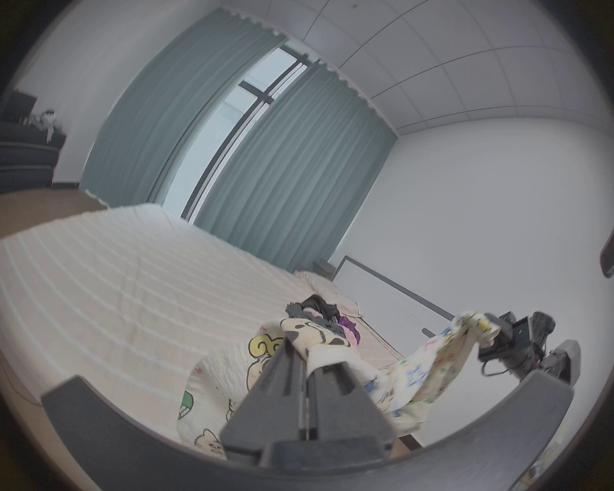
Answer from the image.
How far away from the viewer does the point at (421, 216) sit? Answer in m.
That's 1.361 metres.

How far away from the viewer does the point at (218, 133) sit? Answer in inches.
I'd say 57.2 inches.

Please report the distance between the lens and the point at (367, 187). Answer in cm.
Around 218.6 centimetres.

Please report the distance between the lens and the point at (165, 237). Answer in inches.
Maybe 30.2 inches.

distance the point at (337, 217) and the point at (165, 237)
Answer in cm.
Around 185.4 centimetres.

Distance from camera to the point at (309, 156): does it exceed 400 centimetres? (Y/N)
N

